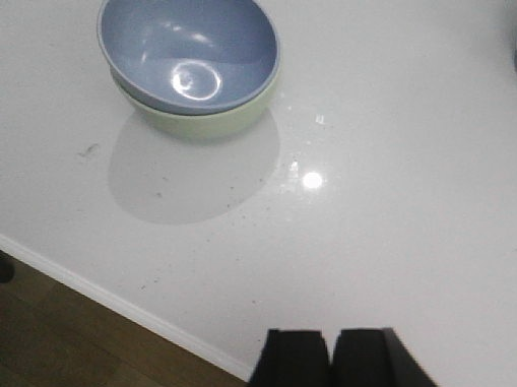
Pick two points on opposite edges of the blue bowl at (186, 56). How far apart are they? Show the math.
Physical span ≈ 12.9 cm
Edge pixels: (106, 57), (278, 57)
Span in the image = 278 - 106 = 172 px
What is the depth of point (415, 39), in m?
0.51
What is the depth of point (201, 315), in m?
0.36
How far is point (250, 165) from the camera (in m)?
0.42
